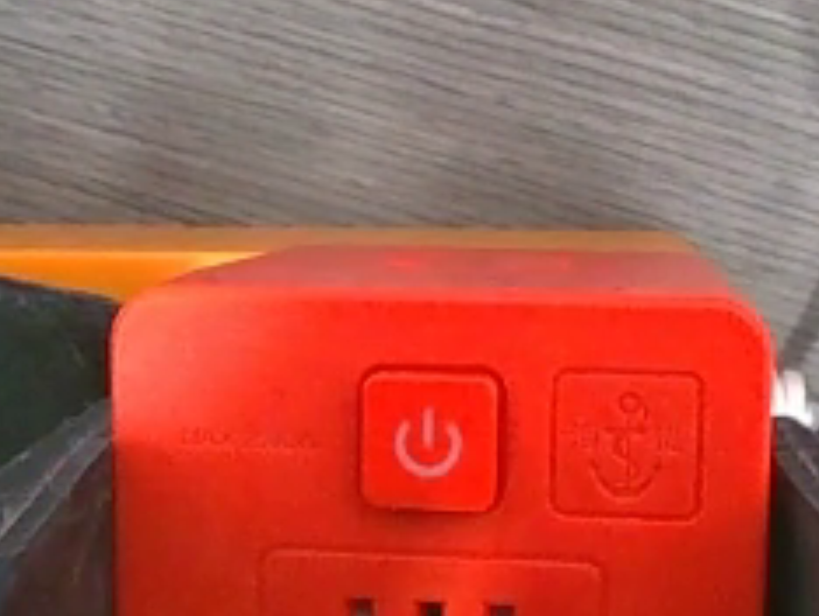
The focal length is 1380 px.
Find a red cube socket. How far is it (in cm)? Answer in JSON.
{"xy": [449, 495], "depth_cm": 11.8}
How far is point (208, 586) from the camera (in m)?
0.120
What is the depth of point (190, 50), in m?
0.209
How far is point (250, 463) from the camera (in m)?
0.121
